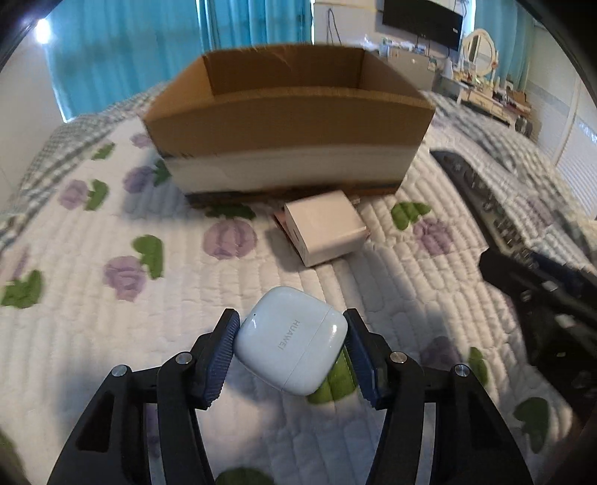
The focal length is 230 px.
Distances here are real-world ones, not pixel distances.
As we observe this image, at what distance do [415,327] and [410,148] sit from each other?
0.510ft

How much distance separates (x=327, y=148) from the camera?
0.570 feet

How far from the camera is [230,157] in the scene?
17.2cm

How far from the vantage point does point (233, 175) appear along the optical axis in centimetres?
19.1

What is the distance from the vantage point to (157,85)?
0.422m

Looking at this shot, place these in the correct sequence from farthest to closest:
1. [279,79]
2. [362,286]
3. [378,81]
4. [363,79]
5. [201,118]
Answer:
[279,79]
[363,79]
[378,81]
[362,286]
[201,118]

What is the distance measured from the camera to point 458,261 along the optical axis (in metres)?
0.167

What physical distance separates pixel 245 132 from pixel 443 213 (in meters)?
0.200

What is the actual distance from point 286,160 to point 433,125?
0.283 metres

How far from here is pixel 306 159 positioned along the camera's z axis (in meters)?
0.182

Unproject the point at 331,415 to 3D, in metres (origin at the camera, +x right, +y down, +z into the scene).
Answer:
(0.025, 0.095, 0.111)

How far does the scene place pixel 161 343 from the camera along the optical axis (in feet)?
0.439

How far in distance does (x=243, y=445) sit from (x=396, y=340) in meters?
0.125

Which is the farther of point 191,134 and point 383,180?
point 383,180

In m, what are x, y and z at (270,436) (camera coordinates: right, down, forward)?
(-0.011, 0.106, 0.103)

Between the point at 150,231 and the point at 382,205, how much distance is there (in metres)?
0.228

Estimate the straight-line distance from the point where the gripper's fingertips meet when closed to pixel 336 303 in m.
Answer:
0.049

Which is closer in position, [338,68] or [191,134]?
[191,134]

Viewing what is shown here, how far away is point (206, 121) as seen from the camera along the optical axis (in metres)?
0.138

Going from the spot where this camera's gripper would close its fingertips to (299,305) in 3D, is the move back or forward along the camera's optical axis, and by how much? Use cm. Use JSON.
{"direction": "back", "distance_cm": 2.1}

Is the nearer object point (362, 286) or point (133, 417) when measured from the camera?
point (133, 417)

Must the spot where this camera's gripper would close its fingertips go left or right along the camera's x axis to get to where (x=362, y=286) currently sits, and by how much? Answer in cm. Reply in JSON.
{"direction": "right", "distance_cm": 5.7}

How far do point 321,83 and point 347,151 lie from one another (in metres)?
0.178

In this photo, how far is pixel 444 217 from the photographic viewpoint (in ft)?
0.628

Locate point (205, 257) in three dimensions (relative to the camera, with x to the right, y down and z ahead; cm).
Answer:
(-7.0, 0.2, 18.3)

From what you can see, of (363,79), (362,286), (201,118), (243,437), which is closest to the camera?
(243,437)

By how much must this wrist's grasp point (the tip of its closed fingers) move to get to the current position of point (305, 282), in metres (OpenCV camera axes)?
(0.012, -0.014, 0.046)
